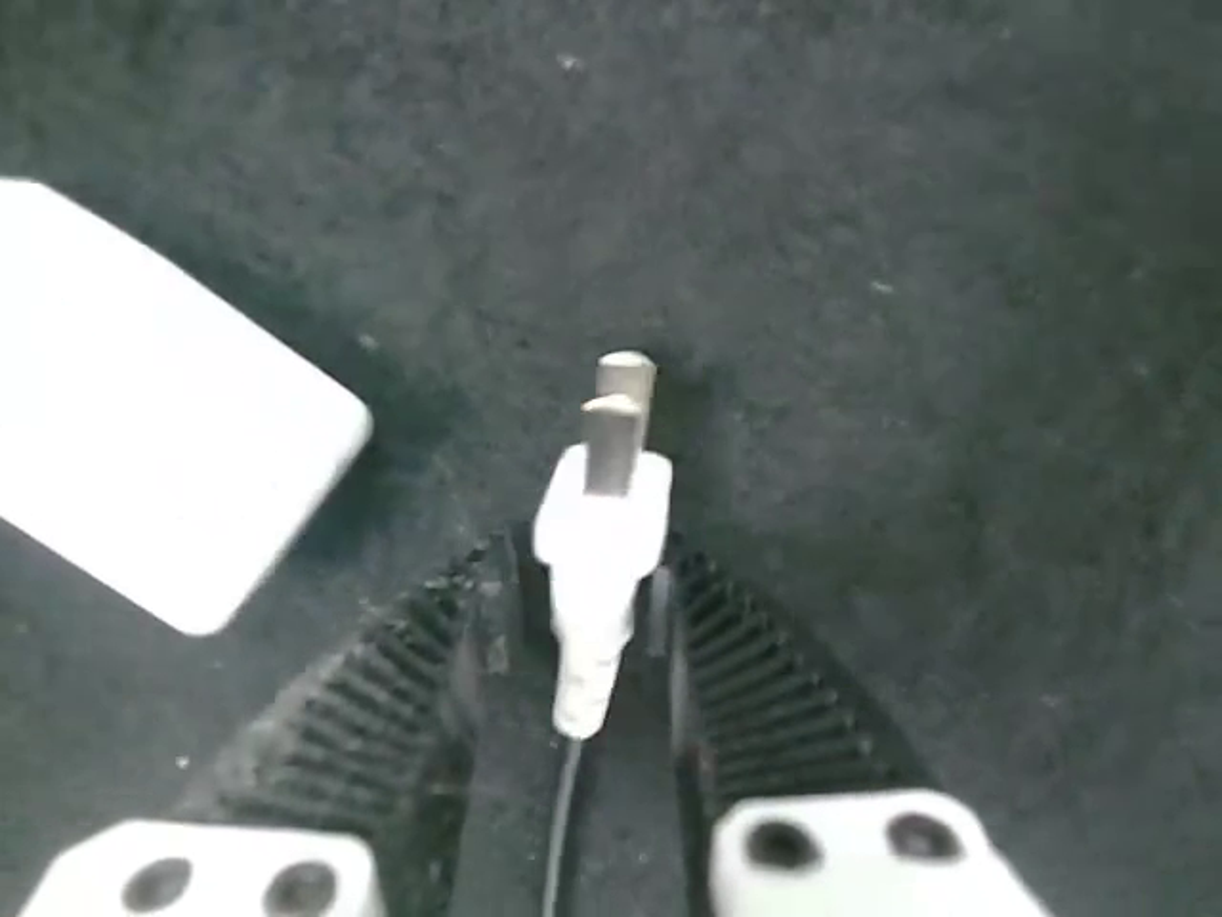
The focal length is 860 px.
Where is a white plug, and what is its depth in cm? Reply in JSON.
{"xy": [604, 514], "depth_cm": 10.5}
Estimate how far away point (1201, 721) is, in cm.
13.5
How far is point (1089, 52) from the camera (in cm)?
10.2
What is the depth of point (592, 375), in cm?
11.1
